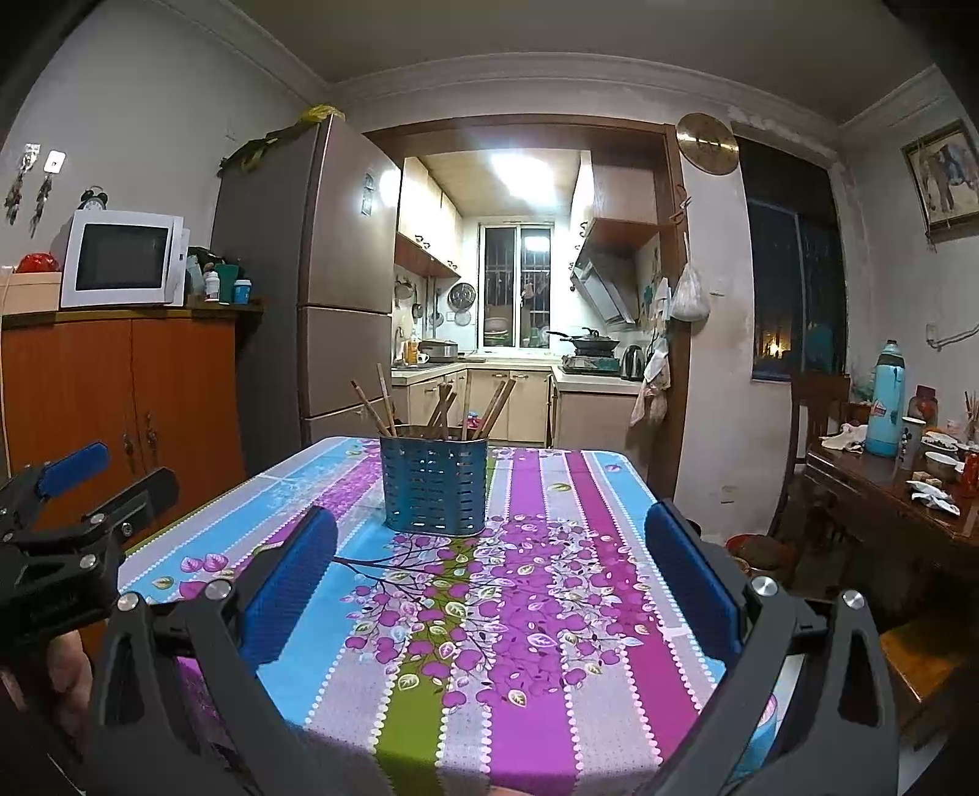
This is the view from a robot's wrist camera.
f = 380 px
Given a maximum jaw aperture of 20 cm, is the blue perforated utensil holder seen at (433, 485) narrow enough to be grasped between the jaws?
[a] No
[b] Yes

[b] Yes

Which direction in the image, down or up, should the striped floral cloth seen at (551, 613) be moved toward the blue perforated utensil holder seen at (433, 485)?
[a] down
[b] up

[b] up

